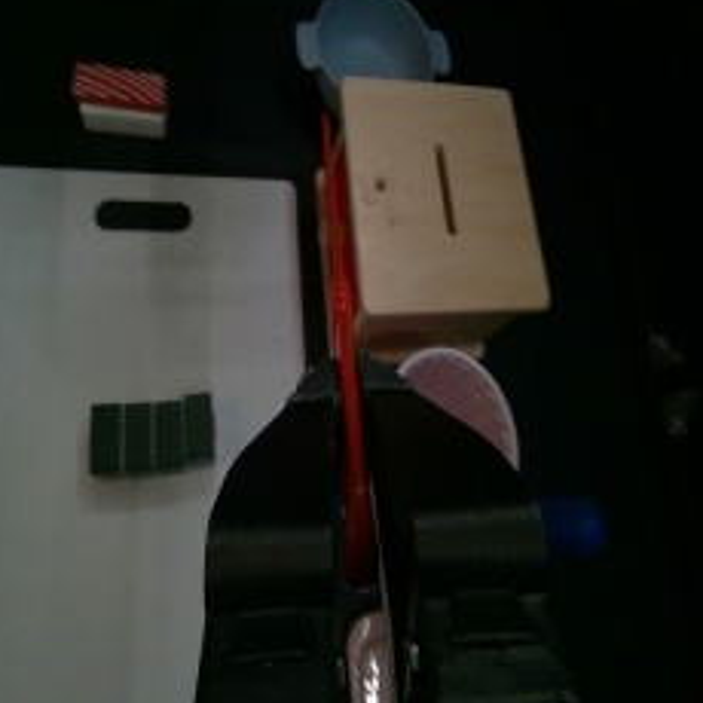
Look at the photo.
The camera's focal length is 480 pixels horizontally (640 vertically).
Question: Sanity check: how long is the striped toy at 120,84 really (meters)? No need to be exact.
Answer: 0.07 m.

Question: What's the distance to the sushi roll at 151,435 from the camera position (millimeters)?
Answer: Depth: 355 mm.

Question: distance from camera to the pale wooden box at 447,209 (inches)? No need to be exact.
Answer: 15 in.

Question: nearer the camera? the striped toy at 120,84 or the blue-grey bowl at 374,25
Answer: It looks like the striped toy is nearer.

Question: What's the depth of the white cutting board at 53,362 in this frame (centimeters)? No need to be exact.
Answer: About 38 cm from the camera.

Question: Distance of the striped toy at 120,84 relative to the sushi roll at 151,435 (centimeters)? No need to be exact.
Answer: I'd say 23 cm.

